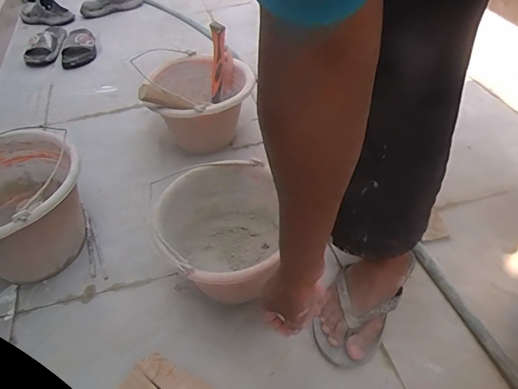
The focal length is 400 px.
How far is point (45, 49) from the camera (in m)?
1.424
